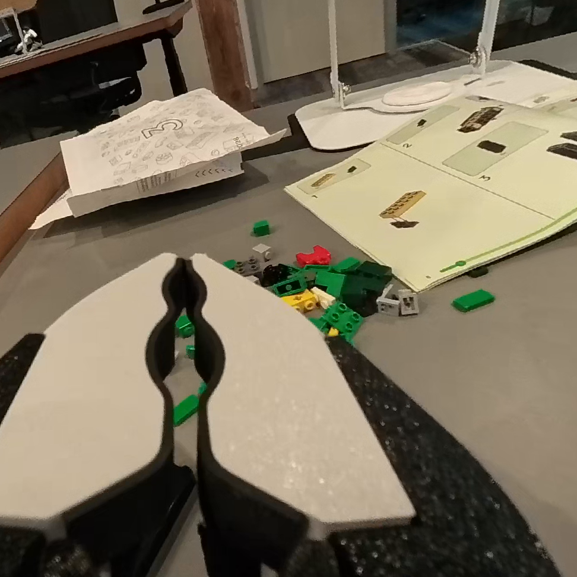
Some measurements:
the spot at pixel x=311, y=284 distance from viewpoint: 28 centimetres
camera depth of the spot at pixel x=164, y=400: 8 centimetres
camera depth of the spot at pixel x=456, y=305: 26 centimetres
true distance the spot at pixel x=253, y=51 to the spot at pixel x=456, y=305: 379 centimetres
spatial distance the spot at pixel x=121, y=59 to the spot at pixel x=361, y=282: 165 centimetres
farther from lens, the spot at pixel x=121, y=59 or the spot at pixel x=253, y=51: the spot at pixel x=253, y=51
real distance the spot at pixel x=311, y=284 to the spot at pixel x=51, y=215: 27 centimetres
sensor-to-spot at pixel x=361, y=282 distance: 27 centimetres
